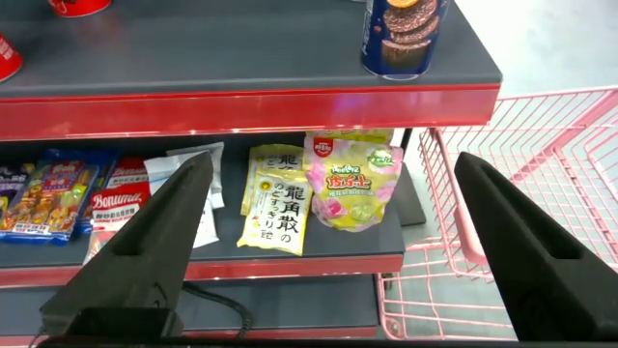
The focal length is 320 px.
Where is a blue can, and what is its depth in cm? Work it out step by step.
Position in the image: (402, 20)
Edge pixels: (363, 39), (436, 39)
Size in pixels = 436 - 363 = 73 px
Physical size ≈ 6.1 cm
Distance from the camera = focal length · physical size / size in pixels = 320 · 6.1 / 73 = 26.7 cm
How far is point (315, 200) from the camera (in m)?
0.637
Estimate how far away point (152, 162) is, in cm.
69.7
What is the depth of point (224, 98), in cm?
29.2
